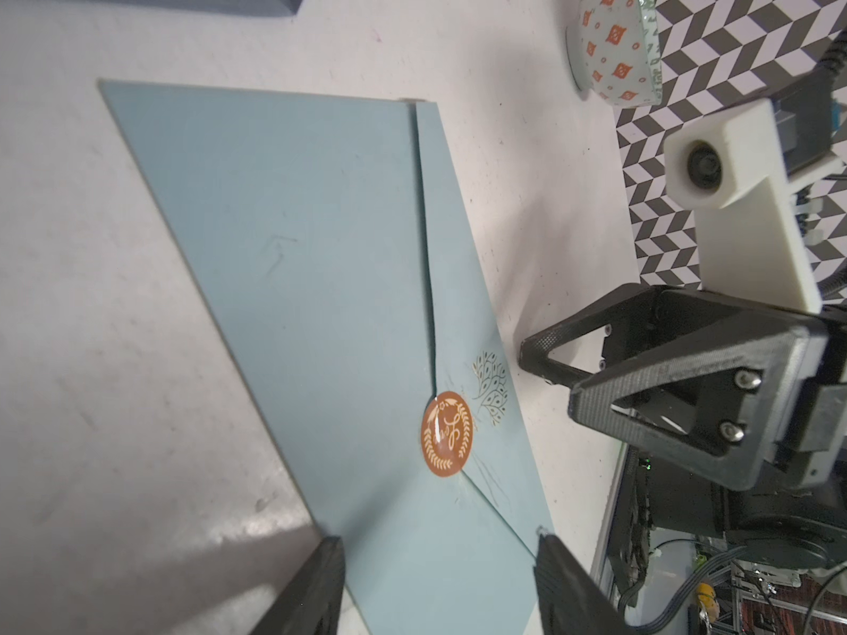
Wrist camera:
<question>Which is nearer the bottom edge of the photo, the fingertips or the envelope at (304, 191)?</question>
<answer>the fingertips</answer>
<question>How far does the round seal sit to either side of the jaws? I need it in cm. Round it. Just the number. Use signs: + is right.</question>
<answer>1</answer>
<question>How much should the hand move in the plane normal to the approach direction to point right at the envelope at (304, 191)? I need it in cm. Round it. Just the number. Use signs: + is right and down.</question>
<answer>-3, -8</answer>
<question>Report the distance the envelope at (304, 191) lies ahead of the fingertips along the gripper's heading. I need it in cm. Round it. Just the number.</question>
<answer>5</answer>
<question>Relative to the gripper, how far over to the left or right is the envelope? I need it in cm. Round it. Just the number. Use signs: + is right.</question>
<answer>-3</answer>
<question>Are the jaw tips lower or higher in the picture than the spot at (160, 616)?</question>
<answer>higher</answer>
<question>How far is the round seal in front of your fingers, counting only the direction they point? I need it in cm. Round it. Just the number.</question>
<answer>5</answer>
